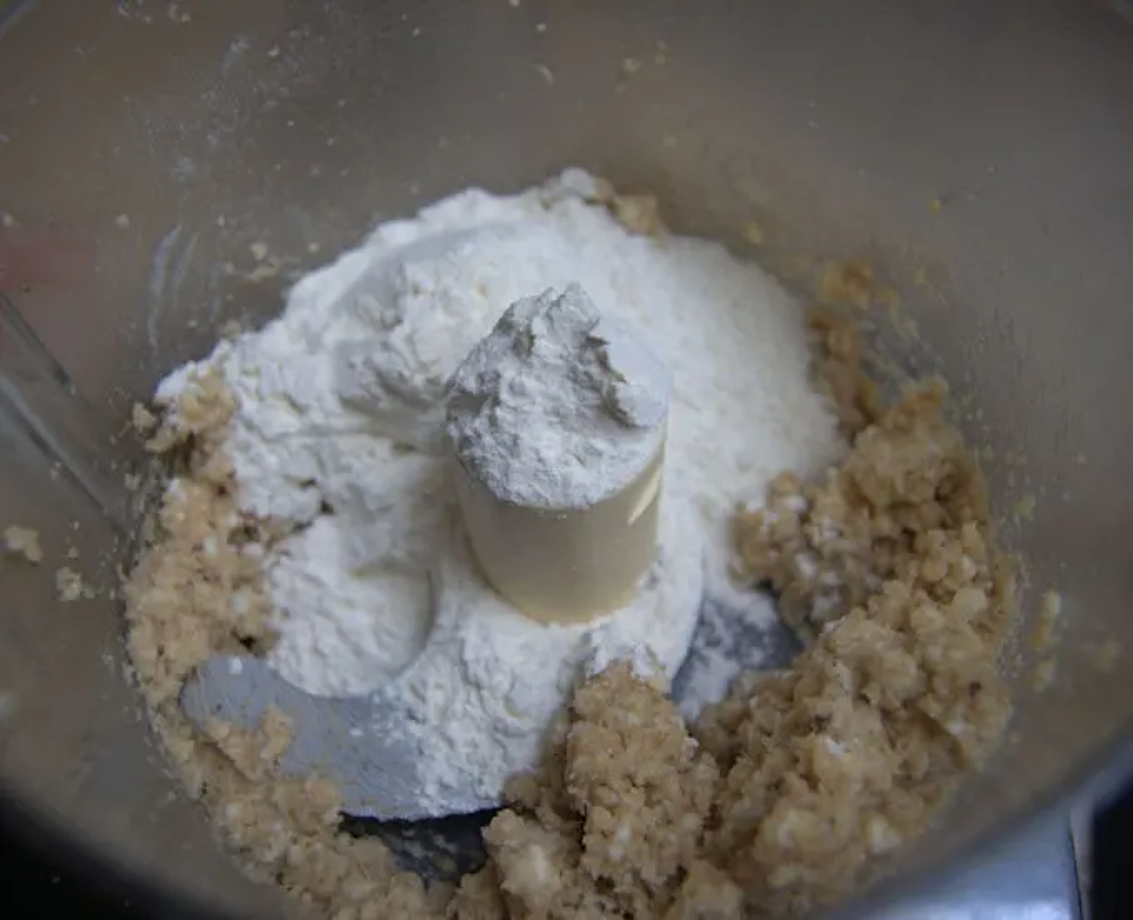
The pile of white flour seen at (394, 485) is roughly 12.7 centimeters across.
The camera's distance to the pile of white flour seen at (394, 485) comes out to 35.9 centimeters.
